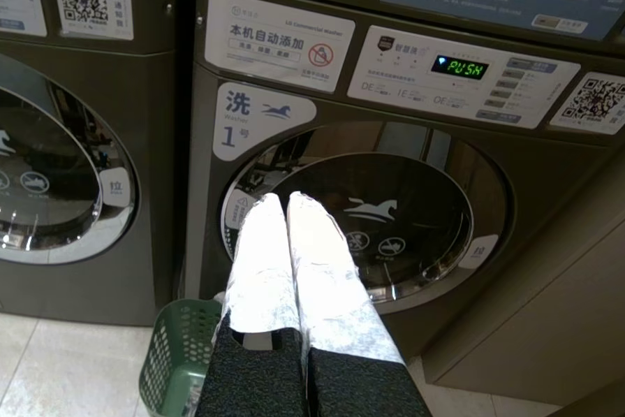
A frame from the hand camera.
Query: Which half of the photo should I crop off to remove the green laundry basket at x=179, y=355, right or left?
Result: Left
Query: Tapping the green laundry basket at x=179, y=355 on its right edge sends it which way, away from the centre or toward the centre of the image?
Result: Away from the centre
